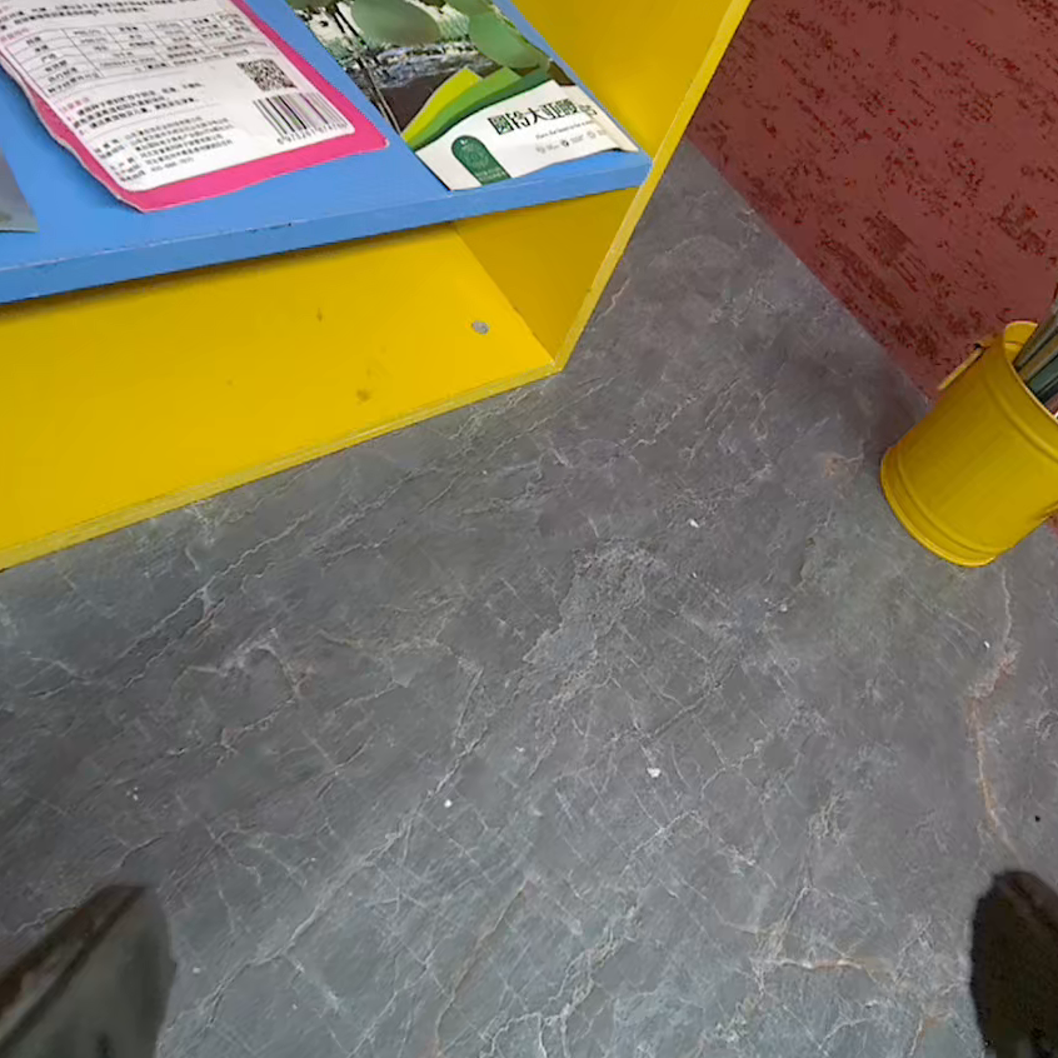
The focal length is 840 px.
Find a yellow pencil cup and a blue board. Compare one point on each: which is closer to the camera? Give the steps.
Yellow pencil cup: at (988, 470), depth ≈ 48.9 cm
Blue board: at (329, 194), depth ≈ 29.9 cm
Depths: 29.9 < 48.9
Closer: blue board
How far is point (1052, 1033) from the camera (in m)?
0.081
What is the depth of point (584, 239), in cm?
44.2
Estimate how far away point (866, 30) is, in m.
0.657
